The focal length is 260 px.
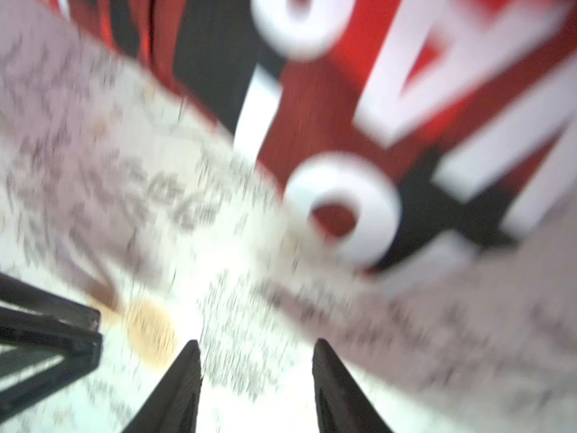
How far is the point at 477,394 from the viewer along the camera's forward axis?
0.11m

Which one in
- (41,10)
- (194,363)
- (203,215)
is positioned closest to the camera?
(194,363)

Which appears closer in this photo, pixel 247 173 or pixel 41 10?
pixel 247 173

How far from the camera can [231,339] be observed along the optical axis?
0.431ft

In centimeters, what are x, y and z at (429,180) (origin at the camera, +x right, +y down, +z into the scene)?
(3.4, -0.8, 6.7)

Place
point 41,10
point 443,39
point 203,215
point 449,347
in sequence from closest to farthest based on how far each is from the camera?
point 443,39 → point 449,347 → point 203,215 → point 41,10

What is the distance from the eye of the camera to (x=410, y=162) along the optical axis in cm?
6.7

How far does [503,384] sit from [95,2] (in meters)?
0.20

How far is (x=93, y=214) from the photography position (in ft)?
0.50

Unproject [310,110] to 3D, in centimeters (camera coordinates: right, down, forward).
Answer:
(0.6, -2.7, 7.2)

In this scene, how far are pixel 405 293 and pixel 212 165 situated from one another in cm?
10.1

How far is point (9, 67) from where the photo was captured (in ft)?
0.54

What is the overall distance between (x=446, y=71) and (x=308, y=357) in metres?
0.11

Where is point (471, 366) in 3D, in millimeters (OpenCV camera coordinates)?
(66, 52, 105)

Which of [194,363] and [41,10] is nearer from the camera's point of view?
[194,363]

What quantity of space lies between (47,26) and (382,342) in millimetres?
263

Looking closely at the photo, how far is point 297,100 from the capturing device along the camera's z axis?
0.236 ft

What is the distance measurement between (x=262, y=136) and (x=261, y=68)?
18 mm

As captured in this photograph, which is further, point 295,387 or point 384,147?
point 295,387

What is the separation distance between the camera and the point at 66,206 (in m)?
0.16

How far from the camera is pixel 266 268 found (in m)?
0.12

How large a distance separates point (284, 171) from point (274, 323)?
0.248 ft

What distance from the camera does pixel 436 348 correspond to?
0.354ft
